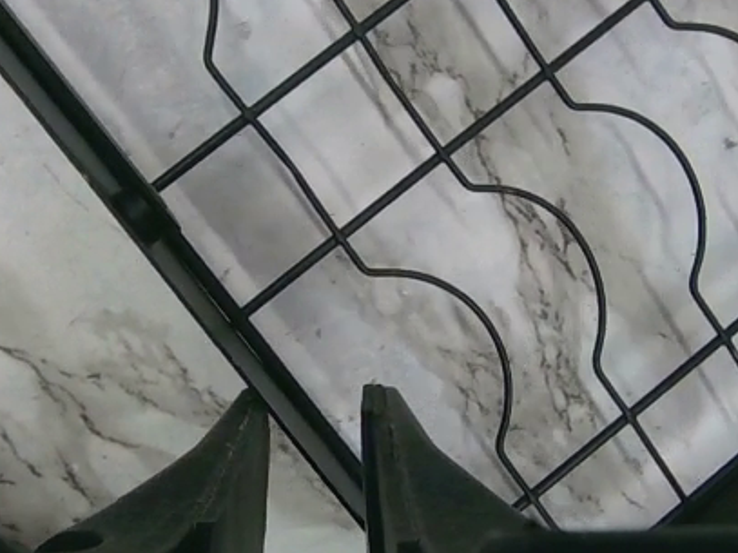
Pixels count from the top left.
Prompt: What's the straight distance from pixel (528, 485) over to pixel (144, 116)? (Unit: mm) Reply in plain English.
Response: Around 158 mm, point to point.

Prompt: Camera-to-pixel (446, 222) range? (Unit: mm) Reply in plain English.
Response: Close to 211 mm.

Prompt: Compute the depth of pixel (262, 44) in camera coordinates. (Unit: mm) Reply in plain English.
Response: Close to 198 mm.

